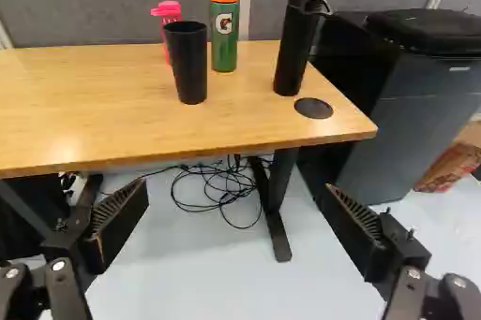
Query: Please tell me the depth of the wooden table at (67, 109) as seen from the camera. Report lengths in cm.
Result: around 50.9cm
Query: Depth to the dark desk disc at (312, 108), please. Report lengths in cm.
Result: around 55.0cm
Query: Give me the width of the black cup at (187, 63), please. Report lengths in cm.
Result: around 8.0cm
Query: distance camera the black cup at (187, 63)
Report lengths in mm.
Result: around 469mm
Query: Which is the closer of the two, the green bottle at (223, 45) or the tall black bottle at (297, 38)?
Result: the tall black bottle
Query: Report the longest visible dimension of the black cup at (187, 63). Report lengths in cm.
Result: around 18.0cm
